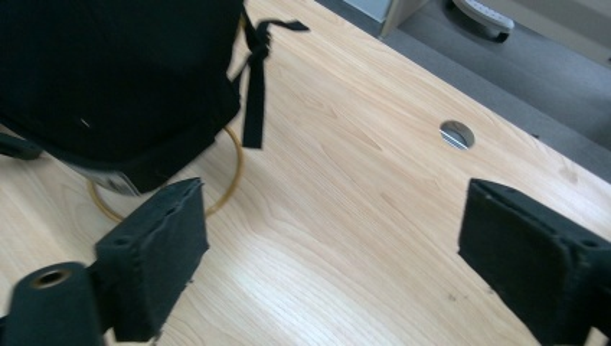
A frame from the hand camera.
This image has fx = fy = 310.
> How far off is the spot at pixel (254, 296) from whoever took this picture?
283 millimetres
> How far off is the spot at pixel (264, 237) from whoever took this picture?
313 millimetres
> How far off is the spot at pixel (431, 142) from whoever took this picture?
414 millimetres
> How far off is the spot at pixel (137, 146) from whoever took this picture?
168 millimetres
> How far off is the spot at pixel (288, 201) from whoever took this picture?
338 millimetres
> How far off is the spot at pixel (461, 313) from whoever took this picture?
302 millimetres
